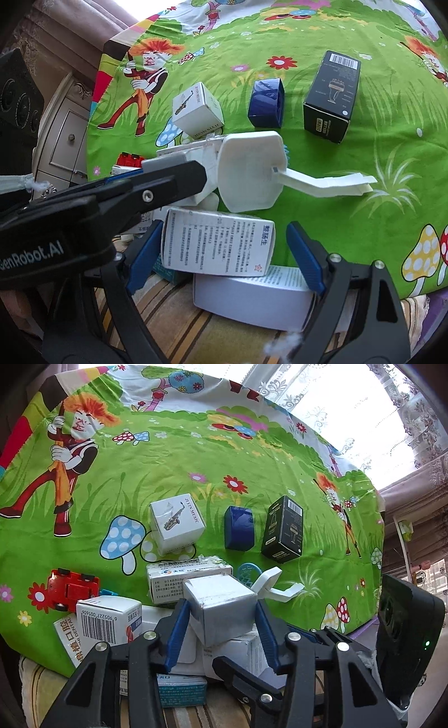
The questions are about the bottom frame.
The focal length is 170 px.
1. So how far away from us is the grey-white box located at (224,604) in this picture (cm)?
10.3 cm
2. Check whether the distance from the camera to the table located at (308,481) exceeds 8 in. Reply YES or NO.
YES
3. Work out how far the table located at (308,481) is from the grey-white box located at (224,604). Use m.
0.386 m
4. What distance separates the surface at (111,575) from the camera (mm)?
144 mm
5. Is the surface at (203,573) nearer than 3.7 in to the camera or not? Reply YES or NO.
NO
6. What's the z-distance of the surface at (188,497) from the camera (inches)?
6.1 in
